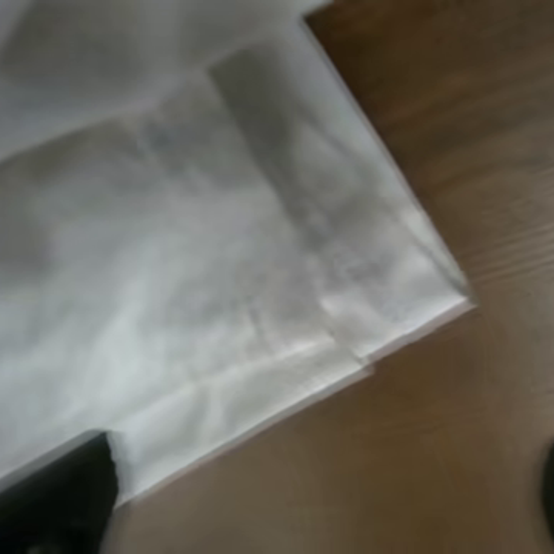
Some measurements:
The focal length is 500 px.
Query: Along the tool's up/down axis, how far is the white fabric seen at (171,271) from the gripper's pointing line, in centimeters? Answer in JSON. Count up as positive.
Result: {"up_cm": 0.9}
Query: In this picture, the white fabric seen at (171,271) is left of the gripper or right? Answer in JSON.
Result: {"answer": "left"}
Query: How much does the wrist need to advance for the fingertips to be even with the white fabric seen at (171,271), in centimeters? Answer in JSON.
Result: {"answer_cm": 6.7}
